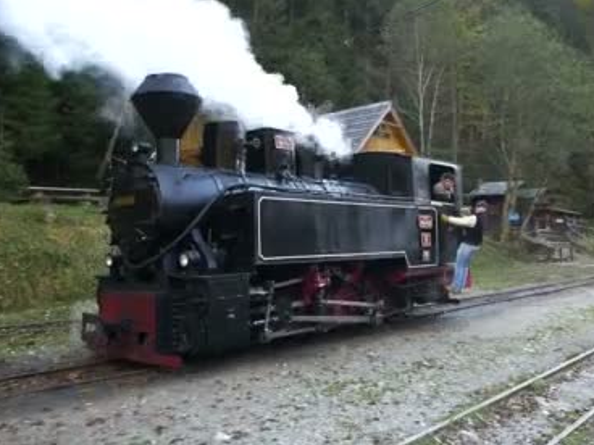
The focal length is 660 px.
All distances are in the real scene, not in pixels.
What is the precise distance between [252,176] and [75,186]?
17721mm

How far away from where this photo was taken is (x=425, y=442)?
4701 mm

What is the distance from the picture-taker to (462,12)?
122ft

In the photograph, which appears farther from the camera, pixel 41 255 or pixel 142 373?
pixel 41 255

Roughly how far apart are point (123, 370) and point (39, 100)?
16364 mm

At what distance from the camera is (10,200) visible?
17887 millimetres

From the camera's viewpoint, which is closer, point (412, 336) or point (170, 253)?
point (170, 253)

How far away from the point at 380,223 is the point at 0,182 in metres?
12.6

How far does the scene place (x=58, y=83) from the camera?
73.4 ft

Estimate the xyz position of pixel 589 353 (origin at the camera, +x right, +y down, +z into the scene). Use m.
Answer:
(3.51, 1.58, 7.68)

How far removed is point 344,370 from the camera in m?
7.07

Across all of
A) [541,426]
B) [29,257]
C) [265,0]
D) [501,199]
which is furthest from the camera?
[501,199]

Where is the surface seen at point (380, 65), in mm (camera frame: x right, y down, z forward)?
(5083, -9606, 39726)

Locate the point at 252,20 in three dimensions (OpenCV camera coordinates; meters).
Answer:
(-1.93, -8.93, 29.10)

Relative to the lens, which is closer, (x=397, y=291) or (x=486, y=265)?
(x=397, y=291)

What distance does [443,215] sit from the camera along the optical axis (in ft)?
33.7

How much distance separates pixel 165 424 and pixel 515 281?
15.4 m

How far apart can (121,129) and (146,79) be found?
16.3 m

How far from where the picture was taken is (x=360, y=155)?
9801 millimetres

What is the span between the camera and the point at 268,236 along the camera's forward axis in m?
7.04

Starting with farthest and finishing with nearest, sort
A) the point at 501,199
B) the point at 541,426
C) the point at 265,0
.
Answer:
the point at 501,199, the point at 265,0, the point at 541,426

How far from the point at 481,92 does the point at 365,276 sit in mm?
27135

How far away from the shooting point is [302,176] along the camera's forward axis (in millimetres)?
8686
